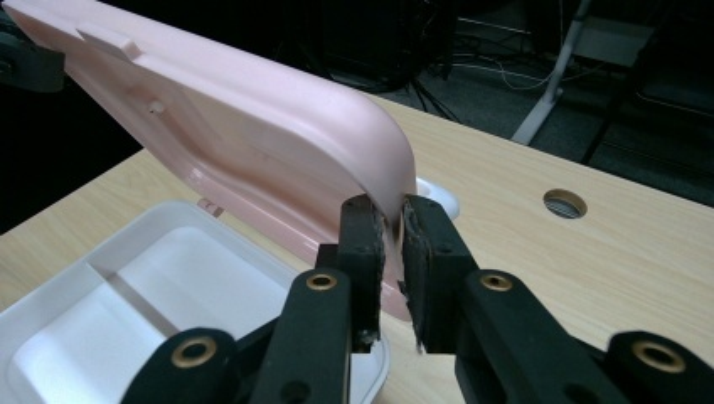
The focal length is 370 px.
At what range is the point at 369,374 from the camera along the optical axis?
21.5 centimetres

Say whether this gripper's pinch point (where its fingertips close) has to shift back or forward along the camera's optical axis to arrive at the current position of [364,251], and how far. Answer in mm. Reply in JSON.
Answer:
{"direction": "back", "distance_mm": 33}

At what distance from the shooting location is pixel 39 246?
1.394 feet

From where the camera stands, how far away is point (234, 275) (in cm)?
26.9

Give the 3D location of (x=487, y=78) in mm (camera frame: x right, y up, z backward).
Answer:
(669, 631, -1865)

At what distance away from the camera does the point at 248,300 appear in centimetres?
25.5

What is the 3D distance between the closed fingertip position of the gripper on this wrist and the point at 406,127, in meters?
0.47

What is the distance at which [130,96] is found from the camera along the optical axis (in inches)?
8.48

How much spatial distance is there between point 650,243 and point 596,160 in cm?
118.8

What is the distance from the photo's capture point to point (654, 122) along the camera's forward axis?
1543mm

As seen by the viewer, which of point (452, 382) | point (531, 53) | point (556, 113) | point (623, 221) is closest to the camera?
point (452, 382)

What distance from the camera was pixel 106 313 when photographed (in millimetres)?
252

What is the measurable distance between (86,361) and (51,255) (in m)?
0.26

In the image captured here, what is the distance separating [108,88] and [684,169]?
1.78 m

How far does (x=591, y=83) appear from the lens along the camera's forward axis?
5.815 feet

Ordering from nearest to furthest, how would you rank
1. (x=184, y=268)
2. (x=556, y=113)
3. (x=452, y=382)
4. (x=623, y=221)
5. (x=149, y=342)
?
(x=149, y=342)
(x=184, y=268)
(x=452, y=382)
(x=623, y=221)
(x=556, y=113)

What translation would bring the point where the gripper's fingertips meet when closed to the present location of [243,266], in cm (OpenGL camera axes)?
(-9.4, -4.2, -16.2)

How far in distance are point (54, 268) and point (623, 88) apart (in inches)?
52.92

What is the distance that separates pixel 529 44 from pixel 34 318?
7.598 ft

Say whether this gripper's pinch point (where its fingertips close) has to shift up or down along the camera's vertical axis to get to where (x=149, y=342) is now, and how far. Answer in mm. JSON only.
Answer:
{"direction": "down", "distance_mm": 85}

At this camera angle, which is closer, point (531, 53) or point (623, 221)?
point (623, 221)

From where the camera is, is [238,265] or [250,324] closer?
[250,324]

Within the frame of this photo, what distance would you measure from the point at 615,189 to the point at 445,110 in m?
1.31

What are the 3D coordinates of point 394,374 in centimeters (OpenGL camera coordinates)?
(3.3, -15.0, -31.7)

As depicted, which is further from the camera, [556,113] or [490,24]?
[490,24]

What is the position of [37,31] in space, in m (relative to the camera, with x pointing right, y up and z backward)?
(-0.153, 0.082, -0.175)

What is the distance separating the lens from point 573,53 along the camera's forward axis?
4.816ft
